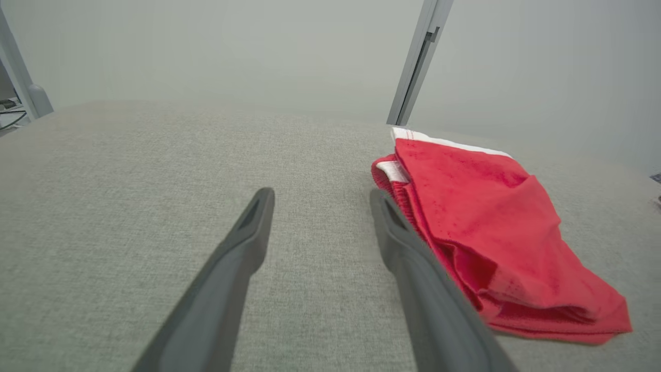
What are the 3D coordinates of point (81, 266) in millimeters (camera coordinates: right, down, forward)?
(-160, 58, 155)

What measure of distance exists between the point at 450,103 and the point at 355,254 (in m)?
0.673

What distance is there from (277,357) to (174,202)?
0.146 meters

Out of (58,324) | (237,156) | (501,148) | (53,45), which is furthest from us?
(53,45)

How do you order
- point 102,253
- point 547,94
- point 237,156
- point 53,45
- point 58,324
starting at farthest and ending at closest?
point 547,94, point 53,45, point 237,156, point 102,253, point 58,324

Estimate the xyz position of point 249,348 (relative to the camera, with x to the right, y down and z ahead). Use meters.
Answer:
(-0.045, 0.094, 0.136)

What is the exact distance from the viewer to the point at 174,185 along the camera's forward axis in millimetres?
224

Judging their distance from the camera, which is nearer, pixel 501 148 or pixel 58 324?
pixel 58 324

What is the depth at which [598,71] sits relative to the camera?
67.0 cm

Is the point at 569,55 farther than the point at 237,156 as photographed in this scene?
Yes

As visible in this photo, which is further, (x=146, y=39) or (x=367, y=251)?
(x=146, y=39)

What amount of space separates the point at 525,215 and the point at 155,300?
264 mm

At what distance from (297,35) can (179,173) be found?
1.610 feet

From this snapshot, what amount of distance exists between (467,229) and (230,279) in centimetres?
15.8

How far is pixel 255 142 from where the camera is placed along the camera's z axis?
0.305 m

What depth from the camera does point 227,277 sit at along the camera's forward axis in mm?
67

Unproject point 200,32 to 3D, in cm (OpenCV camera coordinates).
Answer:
(-30.1, -33.7, 57.8)

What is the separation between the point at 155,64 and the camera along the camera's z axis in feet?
2.016

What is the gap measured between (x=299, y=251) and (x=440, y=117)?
2.266 ft

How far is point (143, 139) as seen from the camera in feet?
0.920

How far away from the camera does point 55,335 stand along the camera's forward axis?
0.125 meters

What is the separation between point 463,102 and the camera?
0.717 metres

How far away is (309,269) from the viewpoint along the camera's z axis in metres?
0.177
